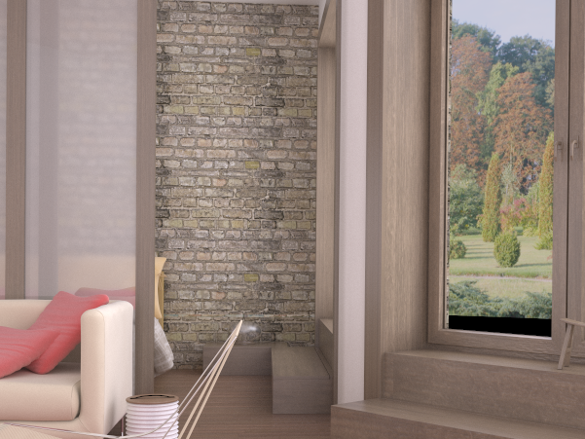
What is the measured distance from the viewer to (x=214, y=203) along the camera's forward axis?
25.3 ft

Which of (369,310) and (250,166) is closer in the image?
(369,310)

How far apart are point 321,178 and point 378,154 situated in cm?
264

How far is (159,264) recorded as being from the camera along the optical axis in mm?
7520

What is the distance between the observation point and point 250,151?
773cm

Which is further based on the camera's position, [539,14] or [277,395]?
[277,395]

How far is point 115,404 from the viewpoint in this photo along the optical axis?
4.08 meters

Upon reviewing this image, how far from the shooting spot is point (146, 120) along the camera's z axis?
4.87 metres

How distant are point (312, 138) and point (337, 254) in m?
2.58

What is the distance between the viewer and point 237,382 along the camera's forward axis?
22.4ft

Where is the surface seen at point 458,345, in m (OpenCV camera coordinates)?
(0.91, 0.69, 4.67)

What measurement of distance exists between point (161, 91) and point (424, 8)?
11.2 ft

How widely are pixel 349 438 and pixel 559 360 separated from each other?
1.09 metres

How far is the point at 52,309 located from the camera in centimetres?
442

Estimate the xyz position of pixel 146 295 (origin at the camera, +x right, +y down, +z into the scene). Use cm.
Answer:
(-81, 42, 482)

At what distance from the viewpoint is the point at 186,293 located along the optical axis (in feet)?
25.1

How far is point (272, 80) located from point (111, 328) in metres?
4.22

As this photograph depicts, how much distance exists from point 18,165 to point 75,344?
1.21 meters

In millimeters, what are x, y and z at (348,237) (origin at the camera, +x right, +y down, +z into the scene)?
(318, 105, 4847)

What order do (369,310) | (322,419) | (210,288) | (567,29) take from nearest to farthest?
(567,29) → (369,310) → (322,419) → (210,288)

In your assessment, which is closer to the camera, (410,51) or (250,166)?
(410,51)

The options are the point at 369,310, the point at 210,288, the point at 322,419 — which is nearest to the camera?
the point at 369,310

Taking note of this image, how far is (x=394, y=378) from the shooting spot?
4.55 meters
